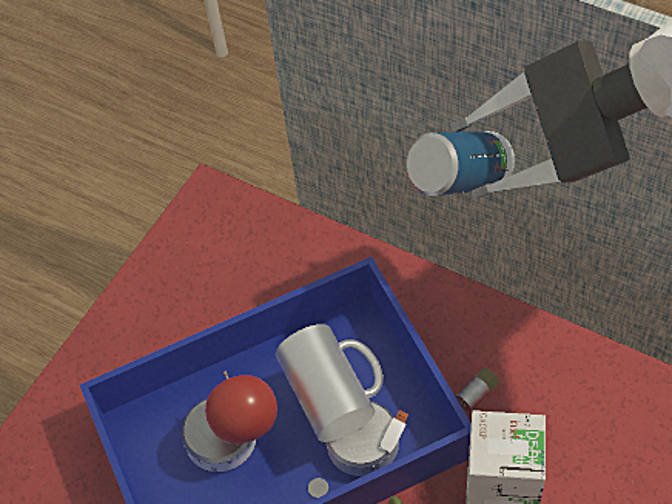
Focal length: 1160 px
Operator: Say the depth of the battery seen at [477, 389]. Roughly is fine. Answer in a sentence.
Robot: From where the picture was taken, the battery seen at [477, 389] is about 1.4 meters away.
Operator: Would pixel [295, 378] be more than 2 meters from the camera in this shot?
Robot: nope
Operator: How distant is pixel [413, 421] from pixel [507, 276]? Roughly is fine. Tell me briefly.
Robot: Straight-line distance, pixel [507, 276] to pixel [413, 421]: 0.5 meters.
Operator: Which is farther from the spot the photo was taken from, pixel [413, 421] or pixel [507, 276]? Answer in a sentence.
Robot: From the camera's viewpoint, the farther of pixel [413, 421] and pixel [507, 276] is pixel [507, 276].
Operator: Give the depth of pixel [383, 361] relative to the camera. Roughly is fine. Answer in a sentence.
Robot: The z-distance from the camera to pixel [383, 361] is 1.4 meters.
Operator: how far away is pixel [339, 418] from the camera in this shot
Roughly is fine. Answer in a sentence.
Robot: From where the picture was taken, pixel [339, 418] is about 1.3 meters away.
